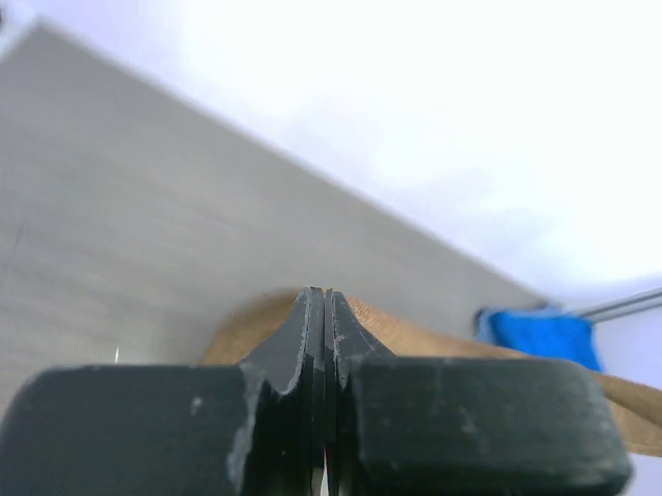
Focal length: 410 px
Input: Guess how far pixel 138,438 is from the lens.
Output: 3.0 centimeters.
Input: If I'm looking through this camera, how far away is pixel 198,296?
Output: 47.7 centimeters.
Input: Guess how far pixel 227,268 is from the lens.
Output: 51.4 centimeters.
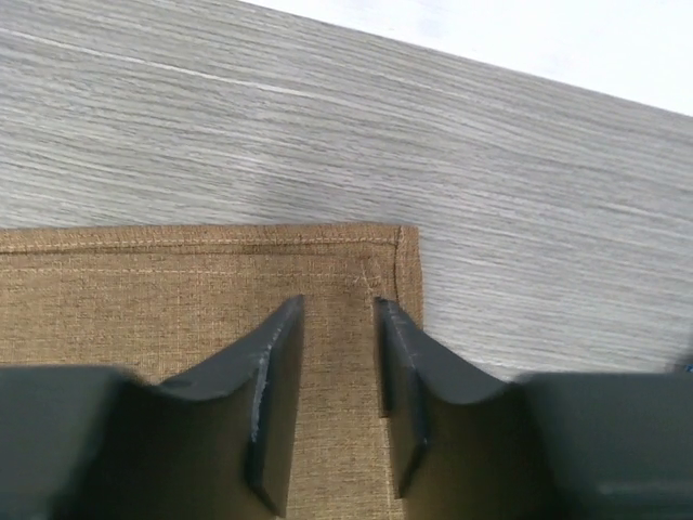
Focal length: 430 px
Input: Guess how far pixel 121,477 is from the lens.
Output: 4.1 centimeters.
Input: If I'm looking through this camera, how far away is pixel 518,183?
Output: 20.2 centimeters.
Input: Guess how far pixel 69,90 is from the lens.
Output: 18.4 centimeters.
